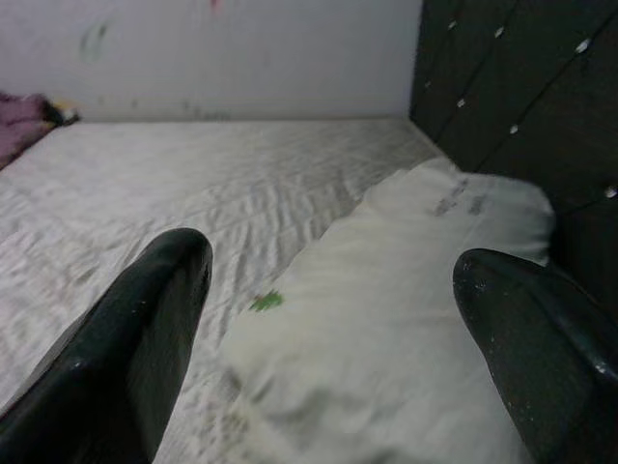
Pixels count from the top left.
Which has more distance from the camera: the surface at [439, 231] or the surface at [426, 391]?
That would be the surface at [439, 231].
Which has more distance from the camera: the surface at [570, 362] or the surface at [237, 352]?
That would be the surface at [237, 352].
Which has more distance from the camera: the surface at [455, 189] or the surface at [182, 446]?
That would be the surface at [455, 189].
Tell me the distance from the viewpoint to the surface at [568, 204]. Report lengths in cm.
The camera is 65.9 cm from the surface at [568, 204].
